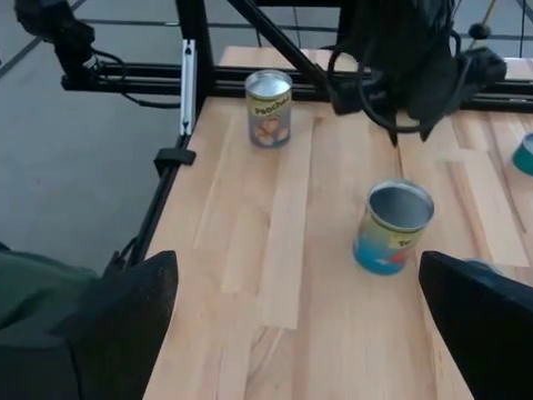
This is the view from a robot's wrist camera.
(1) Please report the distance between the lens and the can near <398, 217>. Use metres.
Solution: 0.368
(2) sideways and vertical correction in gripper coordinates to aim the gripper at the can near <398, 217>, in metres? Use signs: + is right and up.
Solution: (0.117, -0.087)
